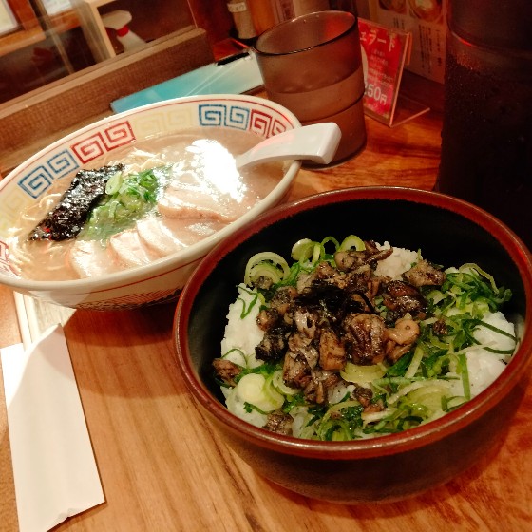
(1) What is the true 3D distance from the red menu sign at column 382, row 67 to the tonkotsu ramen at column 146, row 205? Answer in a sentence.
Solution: My estimate is 21.2 centimetres.
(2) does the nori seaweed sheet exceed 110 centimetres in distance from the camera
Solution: nope
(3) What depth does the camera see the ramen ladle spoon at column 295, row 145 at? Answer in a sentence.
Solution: That's 49.1 centimetres.
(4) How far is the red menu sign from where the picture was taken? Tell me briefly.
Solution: Roughly 61.0 centimetres.
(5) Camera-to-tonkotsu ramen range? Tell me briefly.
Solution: 56.4 centimetres or so.
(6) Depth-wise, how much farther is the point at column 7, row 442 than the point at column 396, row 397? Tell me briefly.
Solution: 7.7 centimetres, approximately.
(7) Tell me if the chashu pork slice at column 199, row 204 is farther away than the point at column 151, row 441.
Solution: yep
